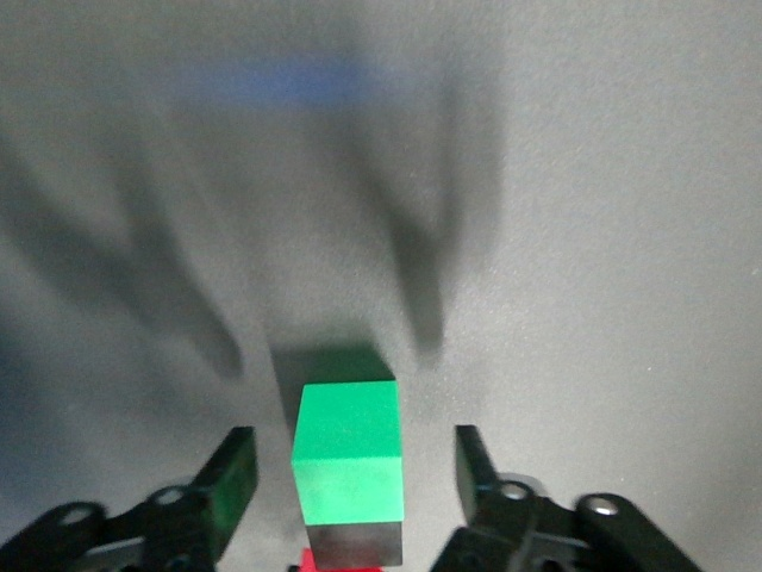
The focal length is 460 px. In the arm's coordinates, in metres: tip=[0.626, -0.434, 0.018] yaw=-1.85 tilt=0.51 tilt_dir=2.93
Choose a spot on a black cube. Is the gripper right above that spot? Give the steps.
Black cube: at (353, 543)
Going straight down, the gripper lands at: (355, 465)
Error right in the image ≈ -0.003 m
Error up in the image ≈ -0.027 m
Image right, in the arm's axes = (cos(yaw), sin(yaw)) = (cos(-1.85), sin(-1.85)) = (-0.276, -0.961)
Image up, in the arm's axes = (-sin(yaw), cos(yaw)) = (0.961, -0.276)
Move = error right × image right + error up × image up = -0.003 × (-0.276, -0.961) + (-0.027) × (0.961, -0.276) = (-0.025, 0.010) m
Target = tip + move = (0.626, -0.434) + (-0.025, 0.010) = (0.601, -0.424) m
Length of the move = √((-0.025)² + 0.010²) = 0.027 m
Lined up (within 0.02 m)? 0.027 ≥ 0.02, so no
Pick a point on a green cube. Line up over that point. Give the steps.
Green cube: at (345, 448)
Going straight down, the gripper lands at: (355, 465)
Error right in the image ≈ -0.002 m
Error up in the image ≈ 0.025 m
Image right, in the arm's axes = (cos(yaw), sin(yaw)) = (cos(-1.85), sin(-1.85)) = (-0.276, -0.961)
Image up, in the arm's axes = (-sin(yaw), cos(yaw)) = (0.961, -0.276)
Move = error right × image right + error up × image up = -0.002 × (-0.276, -0.961) + 0.025 × (0.961, -0.276) = (0.025, -0.005) m
Target = tip + move = (0.626, -0.434) + (0.025, -0.005) = (0.651, -0.439) m
Length of the move = √(0.025² + (-0.005)²) = 0.025 m
Lined up before moving (within 0.02 m)? 0.025 ≥ 0.02, so no
